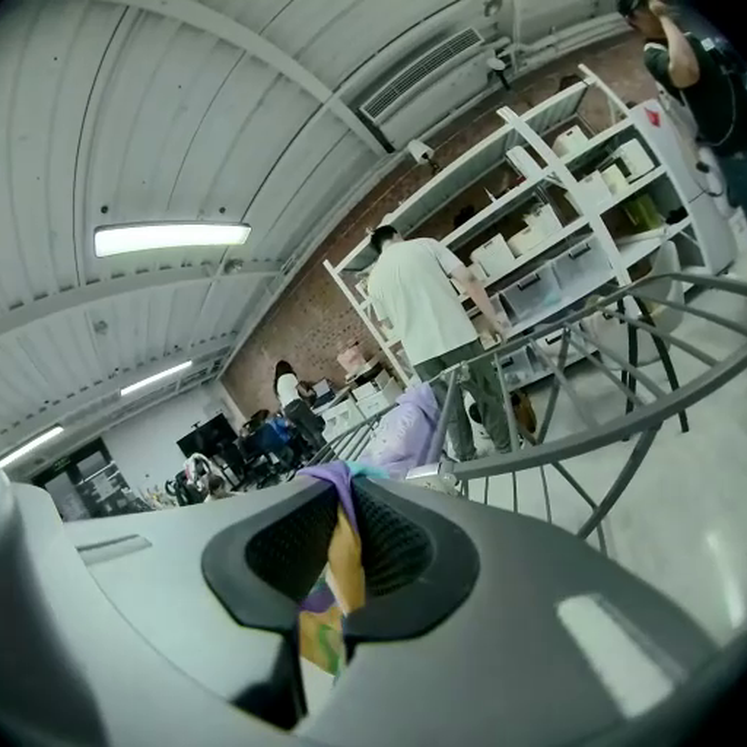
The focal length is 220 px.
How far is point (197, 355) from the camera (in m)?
3.627
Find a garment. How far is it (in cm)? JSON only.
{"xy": [483, 397], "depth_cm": 62.0}
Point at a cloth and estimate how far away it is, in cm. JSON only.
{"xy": [412, 293], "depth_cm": 102.1}
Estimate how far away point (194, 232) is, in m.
1.264
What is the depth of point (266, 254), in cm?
272.2
